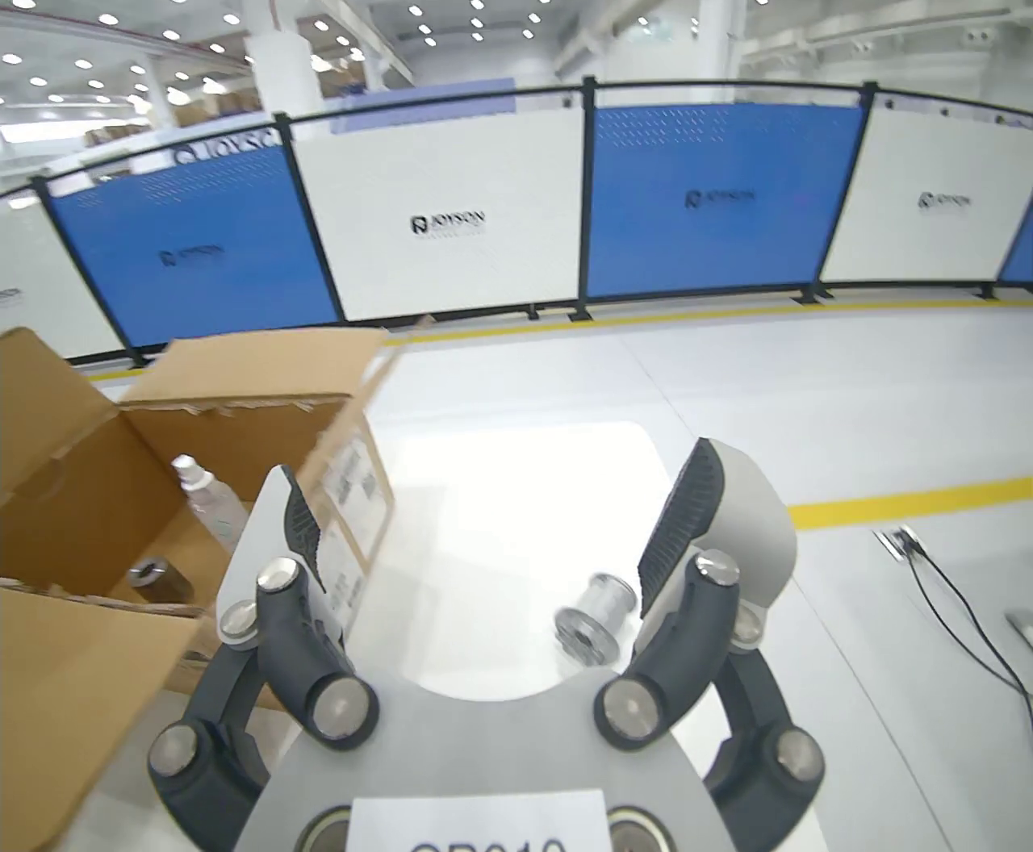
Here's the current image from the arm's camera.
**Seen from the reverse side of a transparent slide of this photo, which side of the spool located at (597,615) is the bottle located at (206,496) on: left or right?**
Right

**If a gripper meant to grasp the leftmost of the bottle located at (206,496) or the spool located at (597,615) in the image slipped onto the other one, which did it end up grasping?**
The spool

